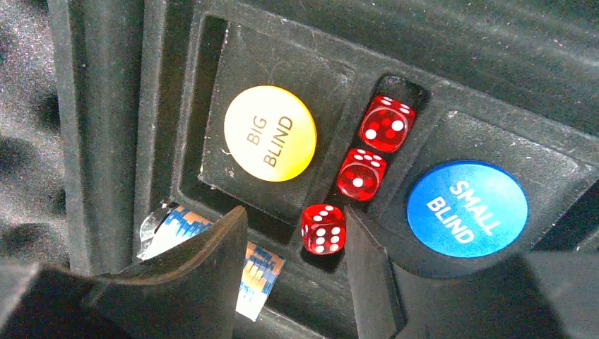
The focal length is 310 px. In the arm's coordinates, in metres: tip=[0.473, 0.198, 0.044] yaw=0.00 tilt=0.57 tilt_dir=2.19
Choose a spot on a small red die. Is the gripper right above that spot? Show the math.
Small red die: pixel (323, 220)
Going straight down, the gripper lands at: (301, 203)
Gap right in the image ≈ 0.015 m
Gap up in the image ≈ 0.002 m
Image right, in the arm's axes = (cos(yaw), sin(yaw)) = (cos(0.00), sin(0.00)) = (1.000, 0.000)
Image up, in the arm's axes = (-sin(yaw), cos(yaw)) = (0.000, 1.000)
Move = gap right · image right + gap up · image up = 0.015 · (1.000, 0.000) + 0.002 · (0.000, 1.000) = (0.015, 0.002) m
New position = tip + move = (0.473, 0.198) + (0.015, 0.002) = (0.488, 0.200) m
Length of the move = √(0.015² + 0.002²) = 0.015 m
Lined up (within 0.02 m)? 0.015 < 0.02, so yes
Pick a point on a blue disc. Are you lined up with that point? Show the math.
Blue disc: pixel (467, 201)
Going straight down, the gripper lands at: (301, 203)
Gap right in the image ≈ 0.075 m
Gap up in the image ≈ 0.013 m
Image right, in the arm's axes = (cos(yaw), sin(yaw)) = (cos(0.00), sin(0.00)) = (1.000, 0.000)
Image up, in the arm's axes = (-sin(yaw), cos(yaw)) = (0.000, 1.000)
Move = gap right · image right + gap up · image up = 0.075 · (1.000, 0.000) + 0.013 · (0.000, 1.000) = (0.075, 0.013) m
New position = tip + move = (0.473, 0.198) + (0.075, 0.013) = (0.548, 0.211) m
Length of the move = √(0.075² + 0.013²) = 0.076 m
Lined up (within 0.02 m)? 0.076 ≥ 0.02, so no
